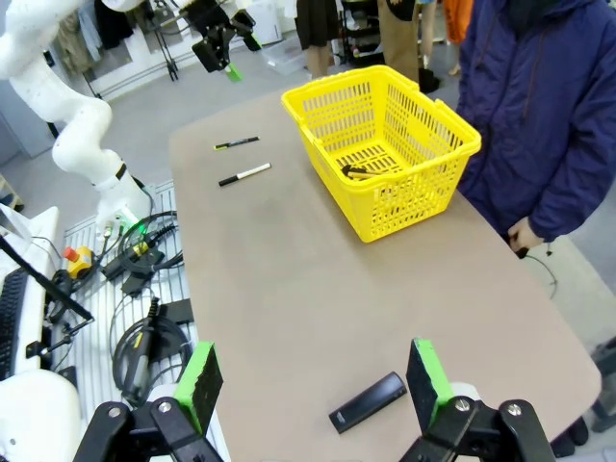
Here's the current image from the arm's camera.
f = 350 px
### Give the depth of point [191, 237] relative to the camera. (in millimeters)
about 745 mm

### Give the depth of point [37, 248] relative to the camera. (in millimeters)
about 939 mm

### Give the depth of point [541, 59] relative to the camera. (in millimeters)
about 508 mm

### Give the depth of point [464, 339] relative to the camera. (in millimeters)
about 509 mm

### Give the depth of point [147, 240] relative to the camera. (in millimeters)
about 945 mm

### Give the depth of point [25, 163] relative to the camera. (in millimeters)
about 3437 mm

